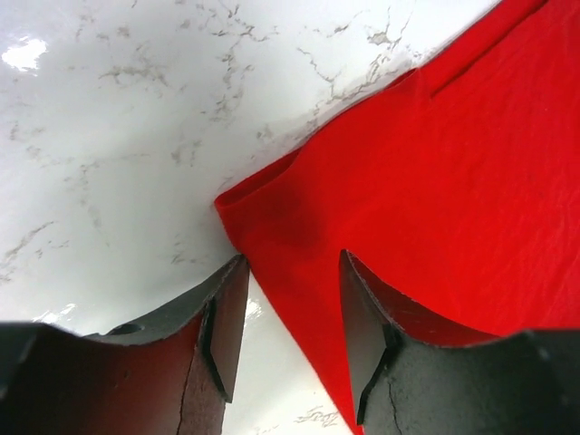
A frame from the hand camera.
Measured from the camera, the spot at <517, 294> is 11.6 inches away.
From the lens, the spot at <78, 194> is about 4.5 inches away.
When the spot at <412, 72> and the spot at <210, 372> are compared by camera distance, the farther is the spot at <412, 72>.
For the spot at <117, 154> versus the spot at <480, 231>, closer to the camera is the spot at <117, 154>.
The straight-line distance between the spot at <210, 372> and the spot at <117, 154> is 3.0 inches.
